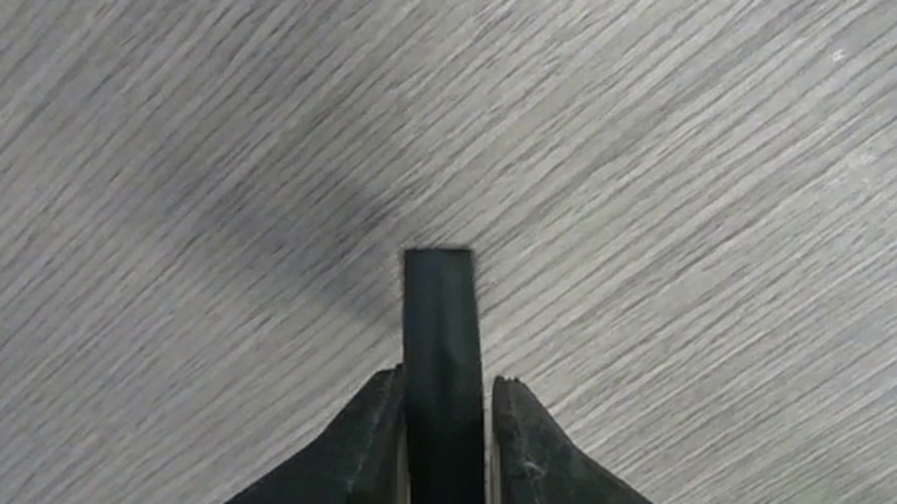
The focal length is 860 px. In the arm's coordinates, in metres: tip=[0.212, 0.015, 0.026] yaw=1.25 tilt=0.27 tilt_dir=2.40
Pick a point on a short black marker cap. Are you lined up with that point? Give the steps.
Short black marker cap: pixel (441, 326)
Going straight down, the gripper lands at: (445, 389)
Offset right in the picture ≈ -0.001 m
Offset up in the picture ≈ 0.025 m
Picture right, in the arm's axes = (cos(yaw), sin(yaw)) = (cos(1.25), sin(1.25)) = (0.315, 0.949)
Picture up, in the arm's axes = (-sin(yaw), cos(yaw)) = (-0.949, 0.315)
Move = offset right × picture right + offset up × picture up = -0.001 × (0.315, 0.949) + 0.025 × (-0.949, 0.315) = (-0.024, 0.007) m
Goal = tip + move = (0.212, 0.015) + (-0.024, 0.007) = (0.188, 0.022) m
Distance to move = √((-0.024)² + 0.007²) = 0.025 m
Lined up (within 0.02 m)? 0.025 ≥ 0.02, so no
